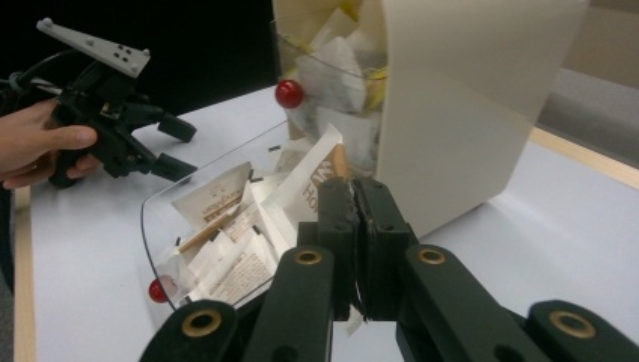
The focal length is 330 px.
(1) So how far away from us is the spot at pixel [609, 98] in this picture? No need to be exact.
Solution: 165 cm
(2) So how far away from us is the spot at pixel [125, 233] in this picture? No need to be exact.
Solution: 30 cm
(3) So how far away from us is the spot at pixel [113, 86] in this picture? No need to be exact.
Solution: 29 cm
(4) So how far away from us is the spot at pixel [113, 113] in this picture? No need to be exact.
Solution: 31 cm
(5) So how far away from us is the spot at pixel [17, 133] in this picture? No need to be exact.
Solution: 28 cm
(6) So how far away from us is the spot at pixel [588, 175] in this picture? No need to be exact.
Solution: 34 cm
